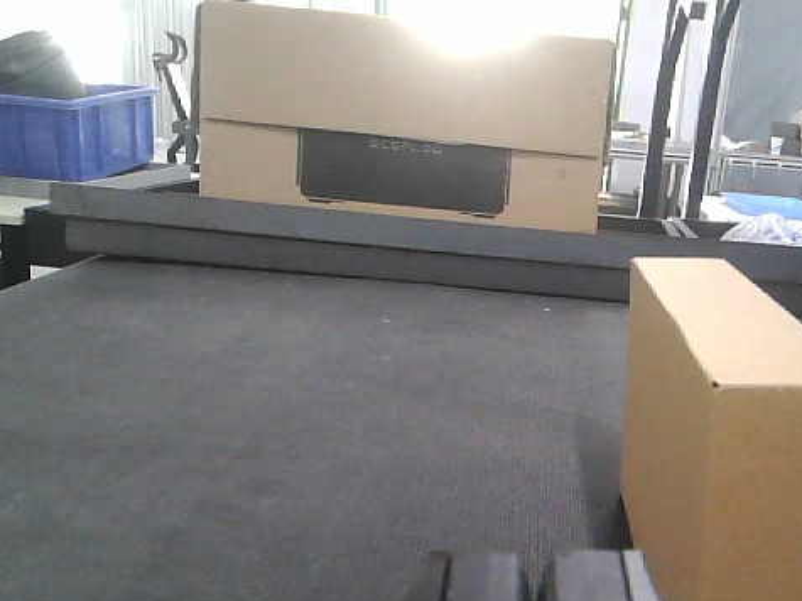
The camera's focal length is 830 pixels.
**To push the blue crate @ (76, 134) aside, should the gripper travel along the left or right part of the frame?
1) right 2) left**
2)

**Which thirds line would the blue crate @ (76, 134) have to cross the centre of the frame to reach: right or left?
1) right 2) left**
1)

